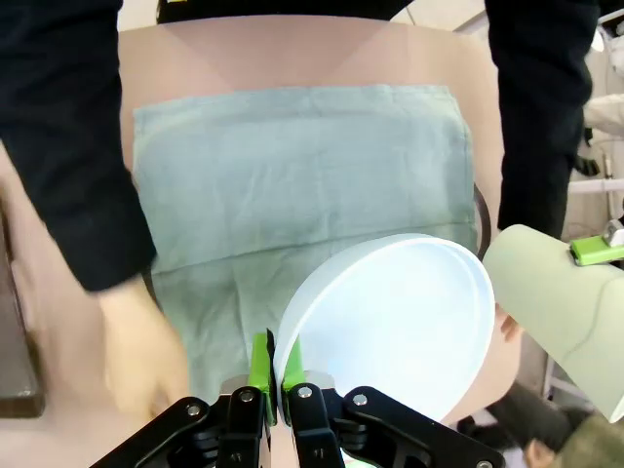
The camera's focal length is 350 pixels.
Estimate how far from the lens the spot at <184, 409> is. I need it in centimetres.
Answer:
Around 9.5 centimeters
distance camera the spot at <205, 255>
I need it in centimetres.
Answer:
Around 35.5 centimeters
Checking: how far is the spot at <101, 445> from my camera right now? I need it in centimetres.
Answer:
Around 34.2 centimeters
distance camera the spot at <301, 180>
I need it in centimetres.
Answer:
Around 37.9 centimeters
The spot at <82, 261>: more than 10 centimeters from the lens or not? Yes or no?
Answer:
Yes
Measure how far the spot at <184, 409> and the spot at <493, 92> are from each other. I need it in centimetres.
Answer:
Around 57.0 centimeters
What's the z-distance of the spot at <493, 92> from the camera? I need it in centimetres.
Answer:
Around 46.3 centimeters
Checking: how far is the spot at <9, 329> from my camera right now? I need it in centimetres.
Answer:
Around 30.5 centimeters
